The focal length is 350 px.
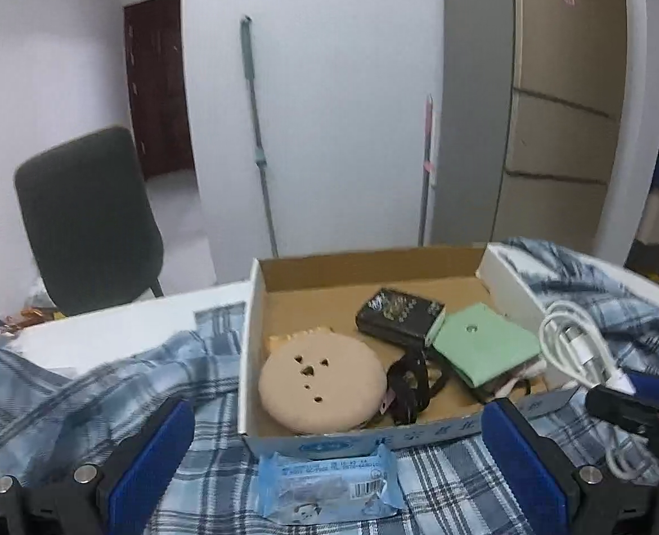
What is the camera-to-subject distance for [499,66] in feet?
2.682

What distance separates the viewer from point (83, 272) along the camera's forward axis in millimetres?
815

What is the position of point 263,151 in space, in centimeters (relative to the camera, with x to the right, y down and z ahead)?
(-24.9, -43.9, 123.8)

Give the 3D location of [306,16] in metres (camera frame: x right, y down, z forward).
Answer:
(-0.087, -0.911, 1.007)

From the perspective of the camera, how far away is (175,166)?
11.952 ft

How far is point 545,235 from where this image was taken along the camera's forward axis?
1.048m

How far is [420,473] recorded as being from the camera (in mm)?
190

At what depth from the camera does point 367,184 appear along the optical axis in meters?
1.390

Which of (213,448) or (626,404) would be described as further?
(213,448)

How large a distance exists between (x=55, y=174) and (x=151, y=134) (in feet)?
10.973

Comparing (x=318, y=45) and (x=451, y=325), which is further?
(x=318, y=45)

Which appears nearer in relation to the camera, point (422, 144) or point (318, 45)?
point (318, 45)

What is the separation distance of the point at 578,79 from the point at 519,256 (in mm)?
822

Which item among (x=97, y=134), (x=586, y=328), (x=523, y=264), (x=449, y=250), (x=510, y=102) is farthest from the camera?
(x=510, y=102)

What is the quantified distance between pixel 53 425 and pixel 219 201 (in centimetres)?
125.1

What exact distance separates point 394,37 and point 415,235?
0.878 meters

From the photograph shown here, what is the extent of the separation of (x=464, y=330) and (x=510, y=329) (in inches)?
1.56

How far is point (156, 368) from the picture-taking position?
0.746 ft

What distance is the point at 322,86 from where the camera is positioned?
1.158 metres

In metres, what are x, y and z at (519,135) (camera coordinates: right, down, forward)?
(0.543, -0.398, 0.846)

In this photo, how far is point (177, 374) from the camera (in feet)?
0.746

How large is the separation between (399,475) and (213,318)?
219 millimetres

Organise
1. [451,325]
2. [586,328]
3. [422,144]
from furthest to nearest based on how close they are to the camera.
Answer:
[422,144] → [451,325] → [586,328]
